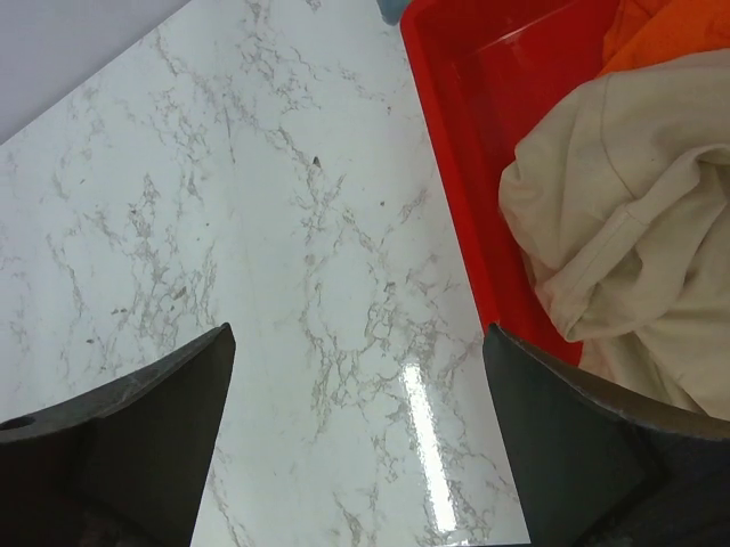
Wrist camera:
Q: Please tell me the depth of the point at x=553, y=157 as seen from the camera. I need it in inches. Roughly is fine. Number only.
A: 12
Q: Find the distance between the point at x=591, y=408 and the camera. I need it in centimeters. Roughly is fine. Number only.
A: 8
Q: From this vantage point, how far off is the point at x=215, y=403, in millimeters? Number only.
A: 131
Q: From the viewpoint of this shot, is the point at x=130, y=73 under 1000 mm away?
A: Yes.
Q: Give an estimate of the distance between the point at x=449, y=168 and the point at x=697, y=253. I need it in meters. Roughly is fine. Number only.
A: 0.16
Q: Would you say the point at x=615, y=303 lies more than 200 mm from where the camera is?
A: Yes.
